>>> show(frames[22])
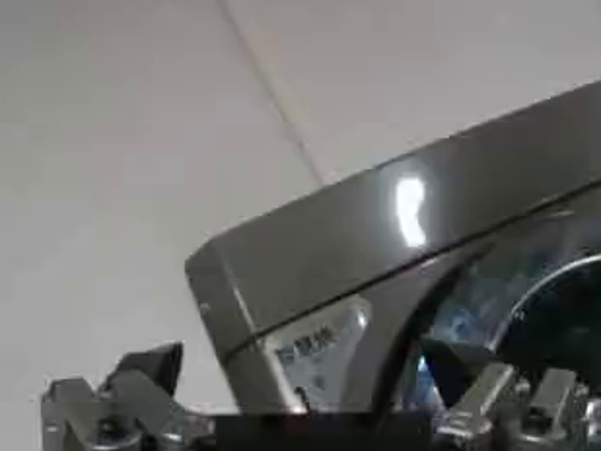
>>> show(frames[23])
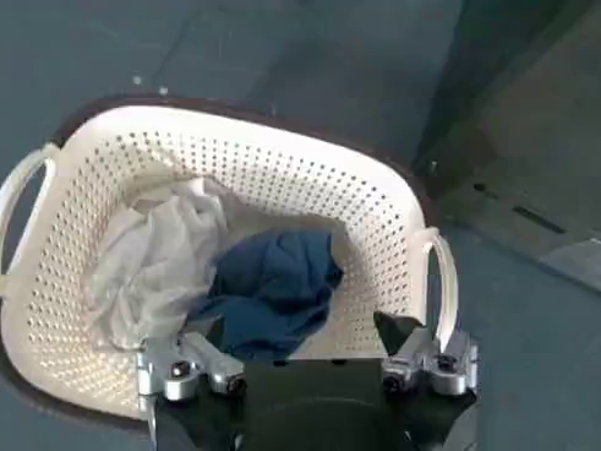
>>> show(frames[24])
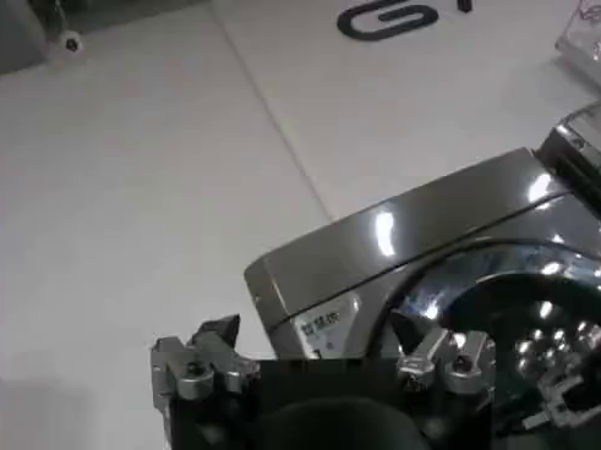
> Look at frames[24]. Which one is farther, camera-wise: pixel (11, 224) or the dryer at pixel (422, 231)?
pixel (11, 224)
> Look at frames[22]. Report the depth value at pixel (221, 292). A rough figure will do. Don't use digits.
seventy-two centimetres
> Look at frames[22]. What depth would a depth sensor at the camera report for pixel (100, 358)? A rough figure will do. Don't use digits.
one hundred forty-five centimetres
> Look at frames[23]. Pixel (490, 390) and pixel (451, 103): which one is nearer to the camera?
pixel (490, 390)
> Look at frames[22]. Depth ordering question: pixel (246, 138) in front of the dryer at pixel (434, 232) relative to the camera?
no
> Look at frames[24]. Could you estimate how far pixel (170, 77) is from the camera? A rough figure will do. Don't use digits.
two hundred thirty-three centimetres
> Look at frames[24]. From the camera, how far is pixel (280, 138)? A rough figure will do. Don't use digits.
two hundred three centimetres
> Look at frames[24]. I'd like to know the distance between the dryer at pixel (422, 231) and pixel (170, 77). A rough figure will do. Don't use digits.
two hundred four centimetres
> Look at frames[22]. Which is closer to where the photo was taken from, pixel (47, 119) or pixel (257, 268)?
pixel (257, 268)
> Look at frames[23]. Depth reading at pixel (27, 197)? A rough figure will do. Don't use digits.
forty centimetres
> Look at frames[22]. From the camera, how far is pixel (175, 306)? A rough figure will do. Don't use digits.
one hundred fifty-three centimetres
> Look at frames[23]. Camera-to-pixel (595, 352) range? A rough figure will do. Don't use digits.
forty-four centimetres
